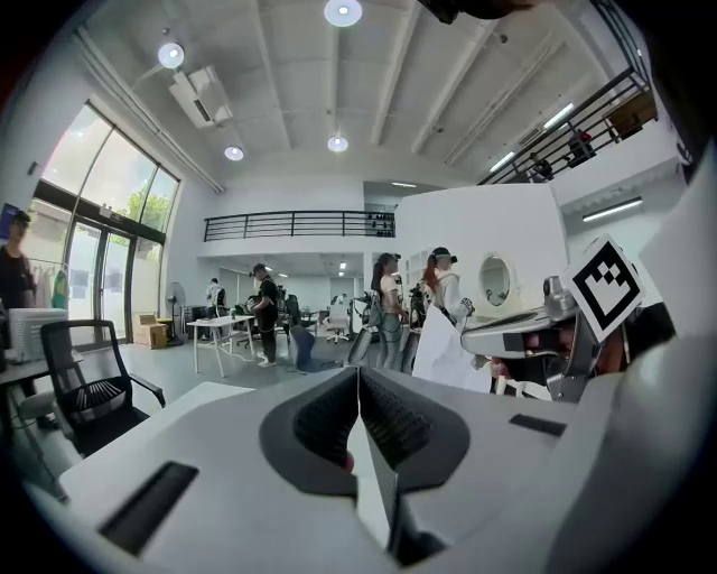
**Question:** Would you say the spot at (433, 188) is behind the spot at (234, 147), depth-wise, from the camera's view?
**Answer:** yes

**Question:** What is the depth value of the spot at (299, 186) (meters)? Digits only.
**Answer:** 5.48

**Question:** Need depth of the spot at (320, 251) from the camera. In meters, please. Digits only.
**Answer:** 5.42

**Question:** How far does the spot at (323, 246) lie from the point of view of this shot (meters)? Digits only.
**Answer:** 5.44

